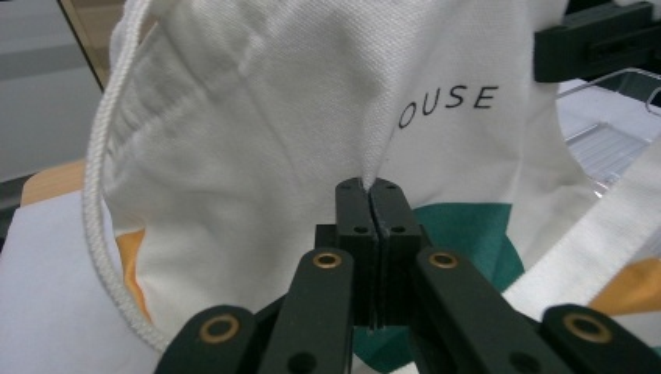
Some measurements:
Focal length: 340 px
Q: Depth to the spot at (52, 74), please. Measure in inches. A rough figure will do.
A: 43
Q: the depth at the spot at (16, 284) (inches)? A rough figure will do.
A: 11
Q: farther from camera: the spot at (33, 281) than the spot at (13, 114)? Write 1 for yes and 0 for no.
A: 0
